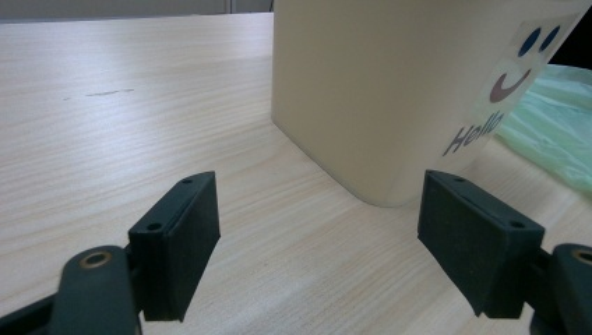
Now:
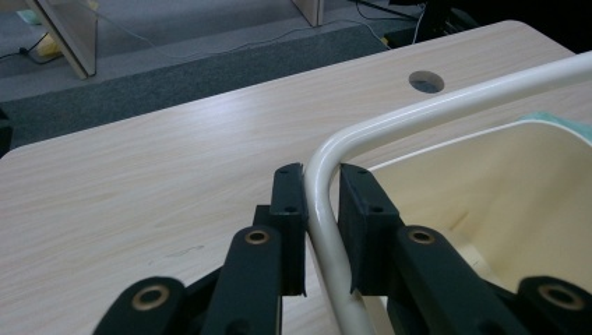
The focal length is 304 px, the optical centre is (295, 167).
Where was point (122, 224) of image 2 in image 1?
[28, 77]
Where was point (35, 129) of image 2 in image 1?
out of view
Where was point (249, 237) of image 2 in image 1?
on the gripper
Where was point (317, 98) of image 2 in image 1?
[243, 25]
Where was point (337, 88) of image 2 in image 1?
[259, 22]
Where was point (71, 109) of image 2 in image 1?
out of view
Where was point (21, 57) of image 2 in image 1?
out of view
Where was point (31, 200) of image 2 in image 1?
out of view
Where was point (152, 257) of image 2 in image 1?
[70, 96]
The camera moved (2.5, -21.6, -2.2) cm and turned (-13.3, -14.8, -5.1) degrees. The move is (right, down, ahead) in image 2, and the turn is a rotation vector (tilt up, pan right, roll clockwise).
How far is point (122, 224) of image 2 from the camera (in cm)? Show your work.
Same point in image 1: (28, 77)
Lens distortion: small
Without the rotation = (28, 77) rotated by (13.3, 14.8, 5.1) degrees = (136, -3)
Disparity in y = -3 - 224 = -227 px
Pixels from centre = -3 - 167 = -170 px
Depth = (focal length × move down - pixels from centre × move ahead) / disparity = (304 × (-21.6) - (-170) × (-2.2)) / (-227) = (-6566.4 - 374) / (-227) = -6940.4 / (-227) = 30.6 cm
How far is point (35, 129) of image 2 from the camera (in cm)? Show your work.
Same point in image 1: out of view, so can't triangulate
Estimated depth ≈ 124.4 cm
